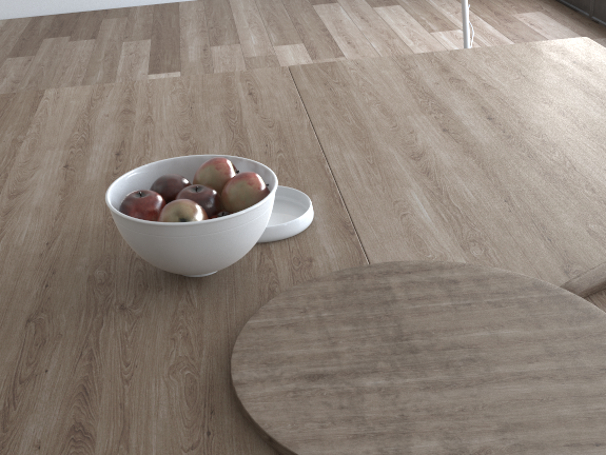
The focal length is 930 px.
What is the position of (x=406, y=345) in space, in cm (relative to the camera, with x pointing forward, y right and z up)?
(146, 15, -18)

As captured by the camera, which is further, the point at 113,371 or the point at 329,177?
the point at 329,177

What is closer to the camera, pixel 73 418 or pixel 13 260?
pixel 73 418

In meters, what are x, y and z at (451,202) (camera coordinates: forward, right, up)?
(1.96, 0.30, 0.05)

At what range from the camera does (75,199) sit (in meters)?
2.06

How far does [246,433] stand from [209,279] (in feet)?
1.47

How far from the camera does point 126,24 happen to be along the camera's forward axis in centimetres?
686

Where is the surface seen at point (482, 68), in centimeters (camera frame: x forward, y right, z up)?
(278, 52, 46)

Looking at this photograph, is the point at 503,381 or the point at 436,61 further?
the point at 436,61

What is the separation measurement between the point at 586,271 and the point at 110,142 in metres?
1.24

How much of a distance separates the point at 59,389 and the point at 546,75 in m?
1.78

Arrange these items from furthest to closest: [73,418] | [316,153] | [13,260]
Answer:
[316,153]
[13,260]
[73,418]

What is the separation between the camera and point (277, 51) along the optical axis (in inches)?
233

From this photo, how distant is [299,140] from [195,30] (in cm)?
447

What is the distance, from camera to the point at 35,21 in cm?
718

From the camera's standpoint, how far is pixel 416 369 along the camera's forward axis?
1.40 meters

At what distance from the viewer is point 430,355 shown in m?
1.43

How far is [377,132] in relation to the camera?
7.72ft

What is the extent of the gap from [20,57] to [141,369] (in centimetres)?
521

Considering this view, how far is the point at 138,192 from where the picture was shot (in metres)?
1.67

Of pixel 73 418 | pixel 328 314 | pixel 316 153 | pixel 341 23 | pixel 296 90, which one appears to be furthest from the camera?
pixel 341 23

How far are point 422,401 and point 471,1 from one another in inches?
230

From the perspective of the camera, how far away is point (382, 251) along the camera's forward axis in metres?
1.78
